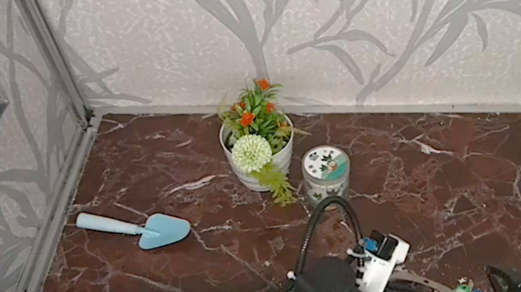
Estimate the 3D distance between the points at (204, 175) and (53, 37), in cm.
38.3
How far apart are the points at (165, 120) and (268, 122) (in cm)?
33.0
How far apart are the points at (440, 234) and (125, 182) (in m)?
0.60
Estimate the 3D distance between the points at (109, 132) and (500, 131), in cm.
80.8
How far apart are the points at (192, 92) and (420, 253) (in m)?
0.60
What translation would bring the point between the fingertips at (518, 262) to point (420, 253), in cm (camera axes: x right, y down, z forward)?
-9.5, 2.6, 24.4
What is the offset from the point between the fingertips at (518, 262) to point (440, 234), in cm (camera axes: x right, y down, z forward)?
-5.6, -0.4, 27.2
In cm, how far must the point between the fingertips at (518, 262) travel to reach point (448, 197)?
33.0
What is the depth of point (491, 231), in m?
1.06
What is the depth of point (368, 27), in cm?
113.4
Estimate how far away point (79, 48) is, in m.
1.15
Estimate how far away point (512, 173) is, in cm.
114.2
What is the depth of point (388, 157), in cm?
116.2
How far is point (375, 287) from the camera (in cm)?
77.3
